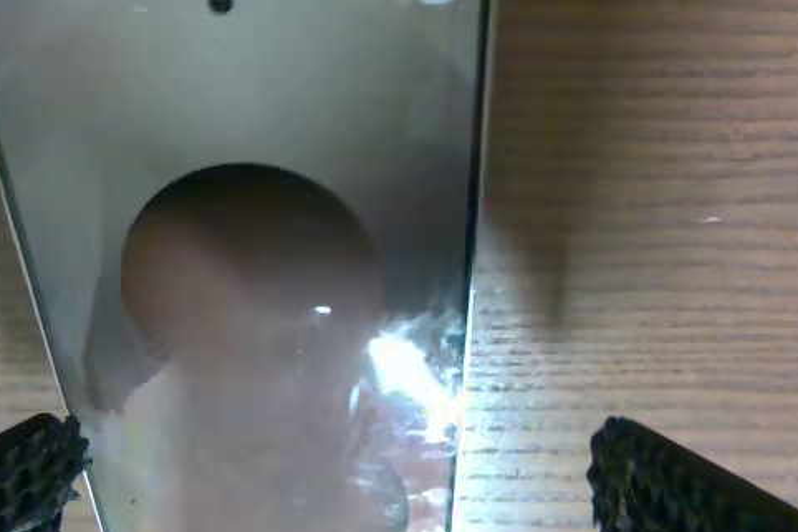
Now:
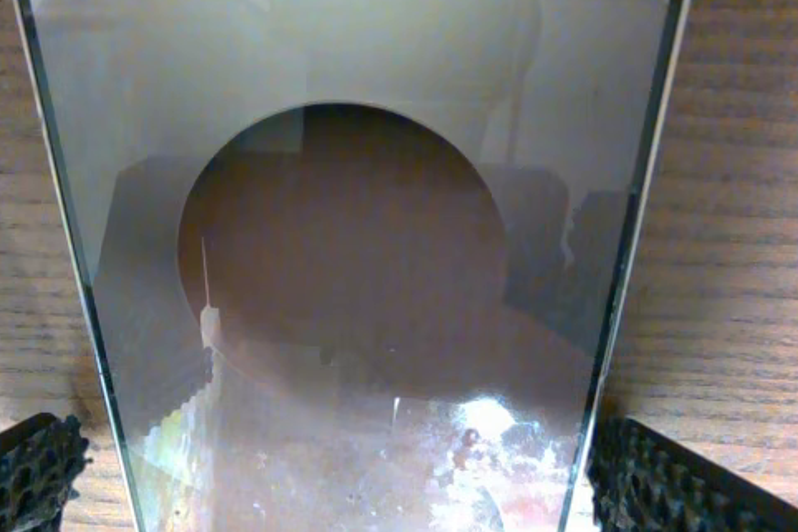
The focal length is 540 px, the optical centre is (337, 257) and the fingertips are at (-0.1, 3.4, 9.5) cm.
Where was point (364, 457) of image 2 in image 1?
[286, 441]
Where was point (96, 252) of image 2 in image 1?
[50, 285]
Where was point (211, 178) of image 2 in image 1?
[139, 228]
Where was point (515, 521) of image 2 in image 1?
[414, 484]
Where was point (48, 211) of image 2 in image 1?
[8, 254]
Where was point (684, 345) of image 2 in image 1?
[539, 333]
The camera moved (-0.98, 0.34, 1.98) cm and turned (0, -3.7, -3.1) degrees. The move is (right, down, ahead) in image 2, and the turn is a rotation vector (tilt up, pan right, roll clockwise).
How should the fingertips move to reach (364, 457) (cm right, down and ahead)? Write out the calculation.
Same point in image 1: (286, 441)
Lens distortion: small
Corrected for the turn = (286, 441) rotated by (0, 3.7, 3.1) degrees = (311, 438)
Parallax in x = 311 - 364 = -53 px
Pixels from centre = 311 - 337 = -26 px
Depth = (focal length * move right - pixels from centre * move ahead) / parallax = (540 * (-0.98) - (-26) * 1.98) / (-53) = (-529.2 - (-51.48)) / (-53) = -477.72 / (-53) = 9.0 cm
Right of the camera = (x - centre x) * depth / focal length = (364 - 337) * 9.0 / 540 = 0.5 cm
Down from the camera = (y - centre y) * depth / focal length = (457 - 257) * 9.0 / 540 = 3.3 cm
Offset = (right, down, depth) - fingertips = (0.5, 3.3, 9.0) - (-0.1, 3.4, 9.5) = (0.6, -0.1, -0.5) cm
Between the fingers? yes
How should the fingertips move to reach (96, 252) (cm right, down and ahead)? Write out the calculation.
Same point in image 1: (50, 285)
Lens distortion: small
Corrected for the turn = (50, 285) rotated by (0, 3.7, 3.1) degrees = (92, 270)
Parallax in y = 270 - 252 = 18 px
Pixels from centre = 270 - 257 = 13 px
Depth = (focal length * move down - pixels from centre * move ahead) / parallax = (540 * 0.34 - 13 * 1.98) / 18 = (183.6 - 25.74) / 18 = 157.86 / 18 = 8.8 cm
Right of the camera = (x - centre x) * depth / focal length = (96 - 337) * 8.8 / 540 = -3.9 cm
Down from the camera = (y - centre y) * depth / focal length = (252 - 257) * 8.8 / 540 = -0.1 cm
Offset = (right, down, depth) - fingertips = (-3.9, -0.1, 8.8) - (-0.1, 3.4, 9.5) = (-3.8, -3.5, -0.7) cm
Between the fingers? no
